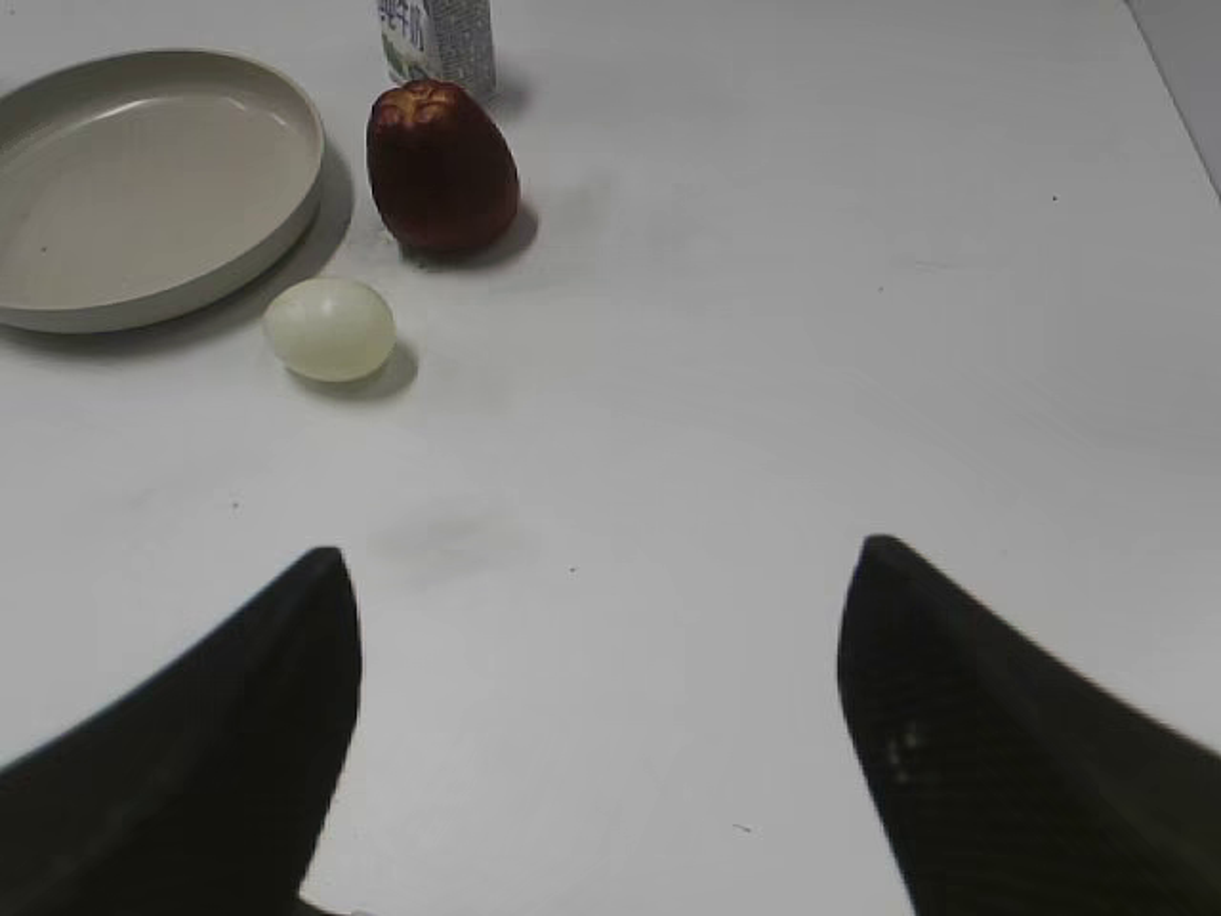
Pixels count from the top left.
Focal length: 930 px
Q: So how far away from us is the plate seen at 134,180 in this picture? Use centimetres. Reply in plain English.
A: The distance between the lens and the plate seen at 134,180 is 48.3 centimetres.
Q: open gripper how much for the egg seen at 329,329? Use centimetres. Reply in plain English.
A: The real-world width of the egg seen at 329,329 is close to 5.3 centimetres.
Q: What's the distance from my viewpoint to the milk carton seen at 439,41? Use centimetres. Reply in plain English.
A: The distance between the lens and the milk carton seen at 439,41 is 48.6 centimetres.
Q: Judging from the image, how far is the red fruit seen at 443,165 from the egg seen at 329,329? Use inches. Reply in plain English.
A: As the crow flies, the red fruit seen at 443,165 to the egg seen at 329,329 is 3.6 inches.
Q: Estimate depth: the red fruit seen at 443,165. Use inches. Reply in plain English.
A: The camera is separated from the red fruit seen at 443,165 by 16.1 inches.
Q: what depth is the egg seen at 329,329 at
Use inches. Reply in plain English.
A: The distance from the camera to the egg seen at 329,329 is 14.8 inches.
